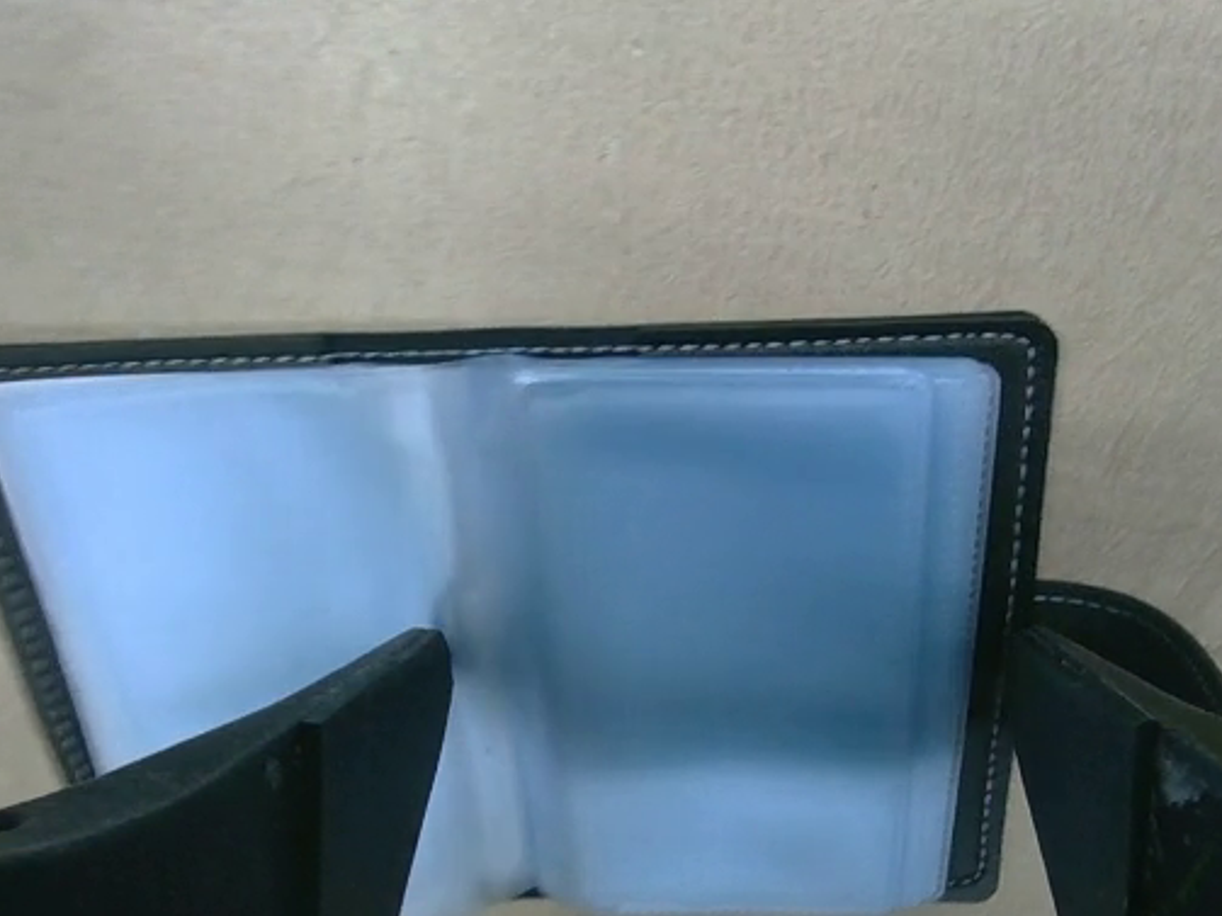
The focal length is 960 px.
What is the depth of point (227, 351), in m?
0.135
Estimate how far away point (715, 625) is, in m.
0.149
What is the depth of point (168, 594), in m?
0.149
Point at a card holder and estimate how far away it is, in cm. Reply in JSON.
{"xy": [525, 635], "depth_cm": 15.1}
